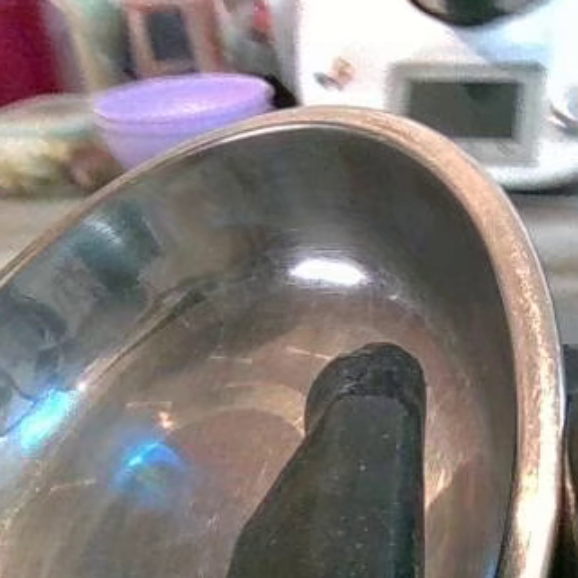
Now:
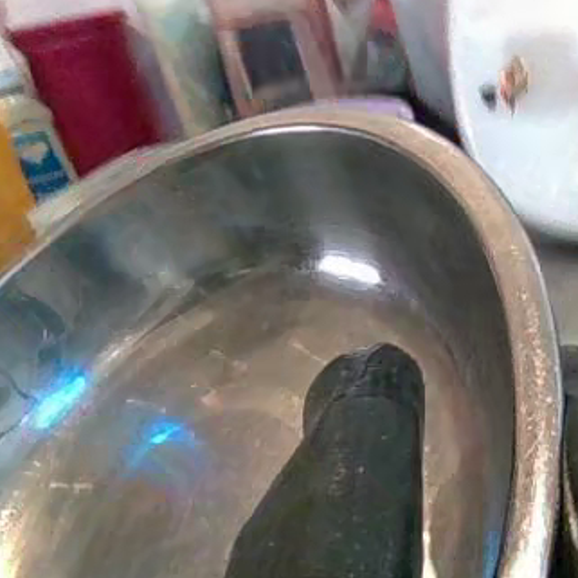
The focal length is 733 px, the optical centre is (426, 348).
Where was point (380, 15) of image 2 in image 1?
[258, 19]
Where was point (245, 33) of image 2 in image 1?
[149, 17]
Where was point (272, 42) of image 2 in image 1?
[170, 27]
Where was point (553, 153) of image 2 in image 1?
hidden
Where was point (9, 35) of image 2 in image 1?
out of view
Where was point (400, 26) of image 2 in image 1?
[272, 28]
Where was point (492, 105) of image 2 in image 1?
[327, 86]
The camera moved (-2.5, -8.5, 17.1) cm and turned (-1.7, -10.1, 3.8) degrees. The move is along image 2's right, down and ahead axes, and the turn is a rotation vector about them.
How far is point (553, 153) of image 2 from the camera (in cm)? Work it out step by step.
Match in image 1: hidden, so can't triangulate
Depth by eye ≈ 35.1 cm
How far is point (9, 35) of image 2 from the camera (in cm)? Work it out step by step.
Match in image 1: out of view, so can't triangulate
Depth by eye ≈ 58.7 cm
